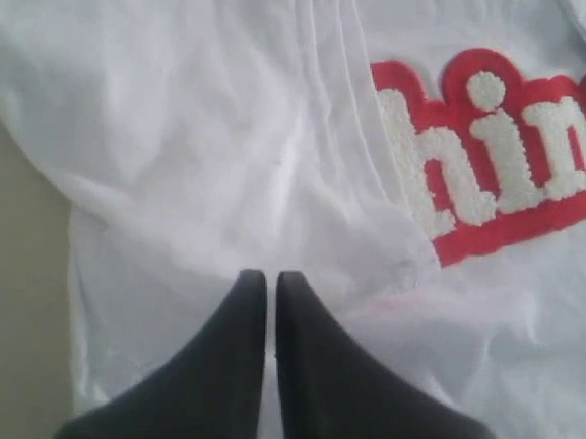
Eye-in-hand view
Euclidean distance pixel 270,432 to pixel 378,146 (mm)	110
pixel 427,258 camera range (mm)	199
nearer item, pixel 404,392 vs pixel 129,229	pixel 404,392
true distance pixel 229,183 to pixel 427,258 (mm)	85
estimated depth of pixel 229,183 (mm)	170
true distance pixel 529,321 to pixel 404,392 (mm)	165
